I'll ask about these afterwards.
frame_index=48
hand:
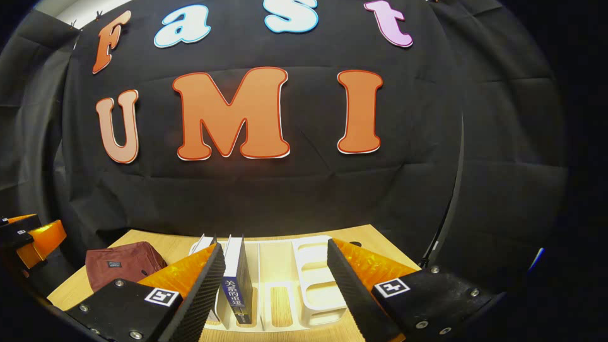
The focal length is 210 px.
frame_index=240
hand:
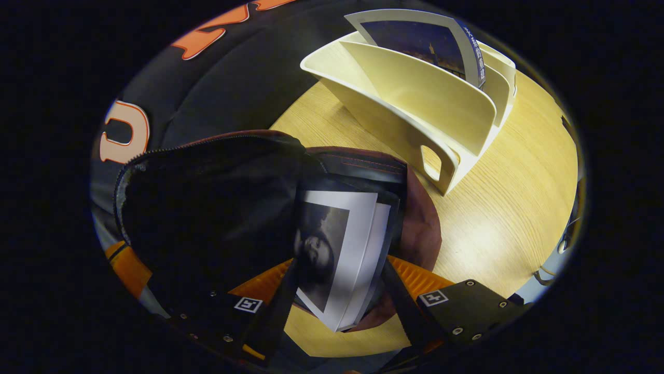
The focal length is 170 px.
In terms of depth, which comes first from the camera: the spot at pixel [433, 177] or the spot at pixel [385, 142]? the spot at pixel [433, 177]
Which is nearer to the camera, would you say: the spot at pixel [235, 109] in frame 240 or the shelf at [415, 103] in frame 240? the shelf at [415, 103] in frame 240
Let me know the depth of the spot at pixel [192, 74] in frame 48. 45.7 cm
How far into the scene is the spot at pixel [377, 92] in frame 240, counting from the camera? 25.8 cm
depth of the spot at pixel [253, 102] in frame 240 35.9 cm
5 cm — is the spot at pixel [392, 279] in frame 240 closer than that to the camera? nope
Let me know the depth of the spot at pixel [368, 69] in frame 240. 19.9 cm
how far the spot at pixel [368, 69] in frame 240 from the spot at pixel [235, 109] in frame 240 35.4 cm
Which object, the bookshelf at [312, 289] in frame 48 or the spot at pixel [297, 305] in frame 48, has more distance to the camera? the spot at pixel [297, 305] in frame 48
